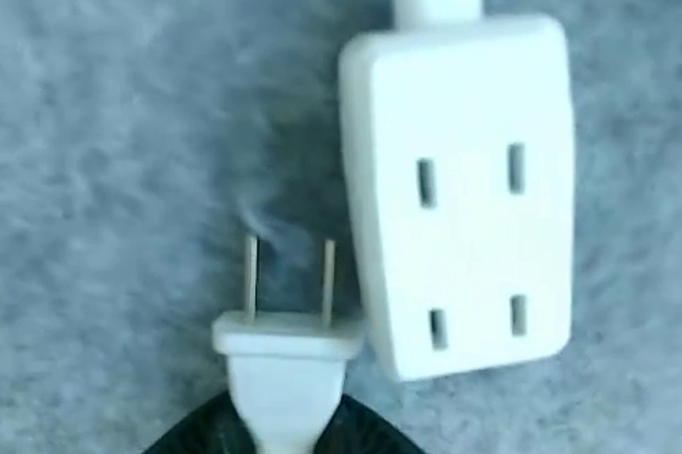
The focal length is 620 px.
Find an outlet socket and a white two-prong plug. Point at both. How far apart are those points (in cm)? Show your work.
Outlet socket: pixel (463, 195), depth ≈ 8.1 cm
White two-prong plug: pixel (285, 367), depth ≈ 9.9 cm
Gap across the image ≈ 3.5 cm
Depth gap = 9.9 − 8.1 = 1.8 cm
Distance = √(gap across the image² + depth gap²) = √(3.5² + 1.8²) = 3.9 cm
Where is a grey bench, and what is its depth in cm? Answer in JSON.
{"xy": [42, 159], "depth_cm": 9.4}
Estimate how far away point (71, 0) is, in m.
0.086
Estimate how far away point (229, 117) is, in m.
0.092
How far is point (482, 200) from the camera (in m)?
0.081
